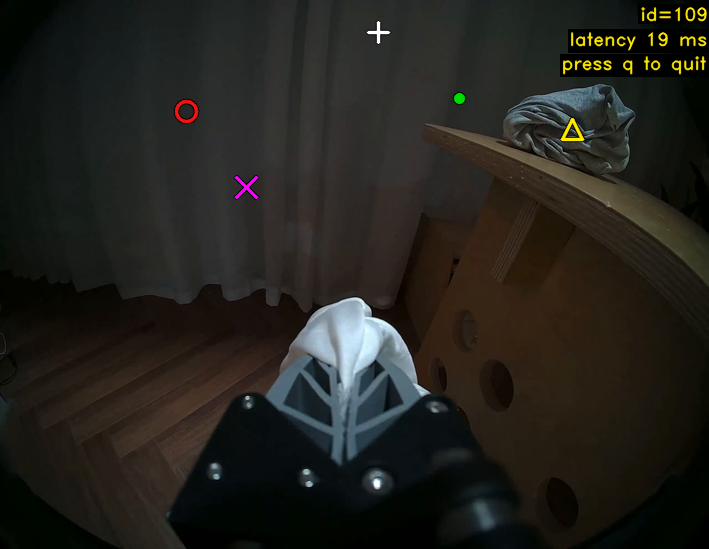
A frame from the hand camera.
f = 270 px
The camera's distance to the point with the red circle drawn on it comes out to 702 millimetres.
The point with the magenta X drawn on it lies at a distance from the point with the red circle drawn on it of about 284 millimetres.
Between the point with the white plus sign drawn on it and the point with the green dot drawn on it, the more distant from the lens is the point with the green dot drawn on it.
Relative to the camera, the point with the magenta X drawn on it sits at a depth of 860 millimetres.
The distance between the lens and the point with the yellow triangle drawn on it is 218 millimetres.
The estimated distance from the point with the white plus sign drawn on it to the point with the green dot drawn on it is 330 millimetres.
